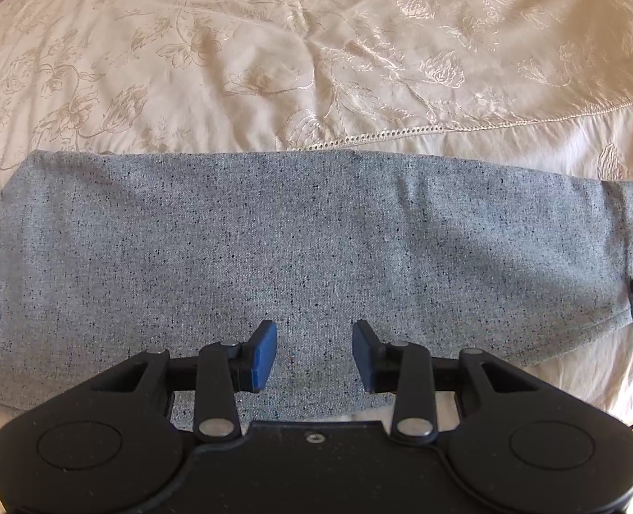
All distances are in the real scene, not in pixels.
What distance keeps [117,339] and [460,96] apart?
375 millimetres

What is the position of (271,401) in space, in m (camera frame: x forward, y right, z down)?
(0.202, -0.029, 0.094)

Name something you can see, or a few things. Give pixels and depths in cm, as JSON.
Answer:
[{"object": "bed", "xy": [314, 46], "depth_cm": 29.9}]

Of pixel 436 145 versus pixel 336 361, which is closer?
pixel 336 361

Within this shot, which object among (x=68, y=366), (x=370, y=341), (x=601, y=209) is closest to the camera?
(x=370, y=341)

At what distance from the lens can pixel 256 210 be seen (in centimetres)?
23.6

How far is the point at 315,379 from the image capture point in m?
0.207

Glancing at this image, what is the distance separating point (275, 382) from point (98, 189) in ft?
0.693

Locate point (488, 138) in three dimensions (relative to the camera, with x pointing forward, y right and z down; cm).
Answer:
(26.3, 15.7, -10.7)

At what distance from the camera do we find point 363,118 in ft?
0.878

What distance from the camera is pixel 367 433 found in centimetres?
6.0

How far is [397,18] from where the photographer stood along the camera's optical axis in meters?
0.322

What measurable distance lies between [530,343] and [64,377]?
36.5 cm

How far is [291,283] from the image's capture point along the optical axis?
0.225 meters

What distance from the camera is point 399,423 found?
0.061 metres

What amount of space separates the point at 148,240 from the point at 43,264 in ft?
0.392

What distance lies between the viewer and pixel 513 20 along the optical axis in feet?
1.063

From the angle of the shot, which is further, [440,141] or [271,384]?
[440,141]
